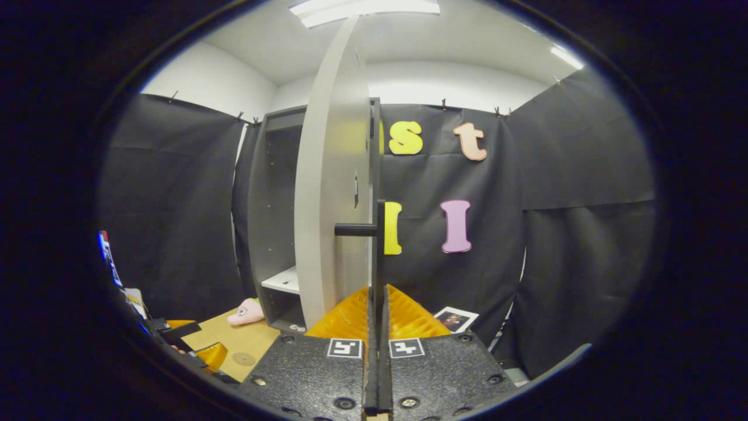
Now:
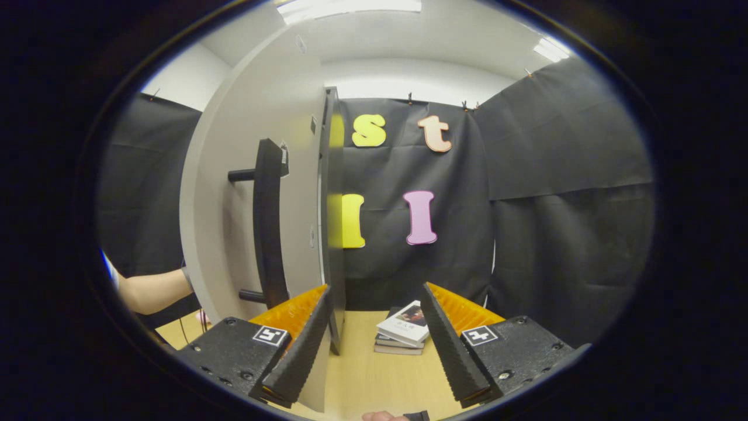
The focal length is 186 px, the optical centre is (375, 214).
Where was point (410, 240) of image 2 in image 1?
[445, 248]
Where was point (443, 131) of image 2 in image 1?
[478, 139]
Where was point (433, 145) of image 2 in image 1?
[469, 153]
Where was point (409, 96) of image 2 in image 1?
[443, 102]
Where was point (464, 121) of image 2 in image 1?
[498, 128]
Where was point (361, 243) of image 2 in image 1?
[398, 250]
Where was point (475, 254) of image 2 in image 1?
[505, 263]
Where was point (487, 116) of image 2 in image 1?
[520, 123]
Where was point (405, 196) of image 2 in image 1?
[442, 205]
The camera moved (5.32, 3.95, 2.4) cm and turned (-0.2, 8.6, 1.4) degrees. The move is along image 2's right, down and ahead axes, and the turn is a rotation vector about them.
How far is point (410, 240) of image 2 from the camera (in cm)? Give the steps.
In image 1: (445, 248)
Lens distortion: small
With the camera's turn undone = (445, 248) rotated by (0.2, -8.6, -1.4) degrees = (415, 245)
Parallax in x = 415 − 410 = 5 px, too small to triangulate
Depth ≈ 93.5 cm
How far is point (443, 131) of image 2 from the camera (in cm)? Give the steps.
In image 1: (478, 139)
Lens distortion: too large to triangulate
Depth ≈ 99.8 cm
